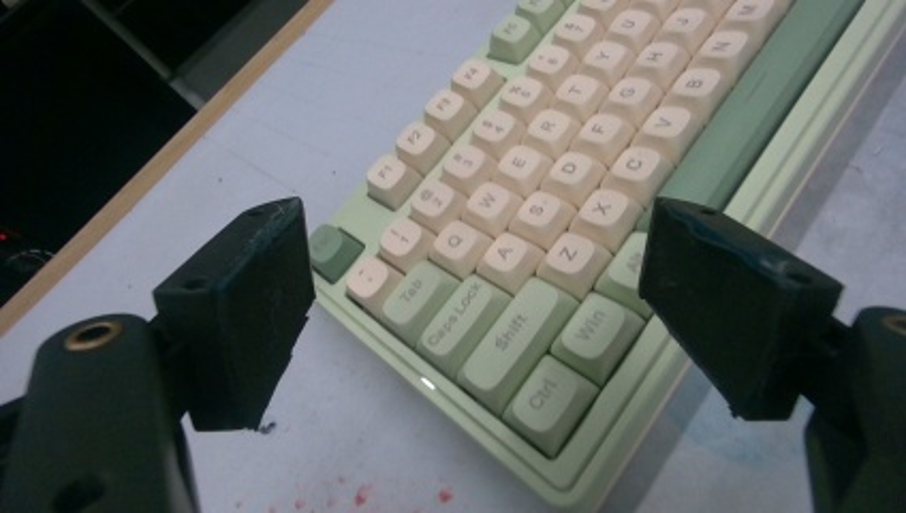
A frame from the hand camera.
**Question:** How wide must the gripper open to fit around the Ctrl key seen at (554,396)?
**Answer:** Approx. 1.7 centimeters

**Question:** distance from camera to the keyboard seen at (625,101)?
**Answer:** Approx. 16.5 centimeters

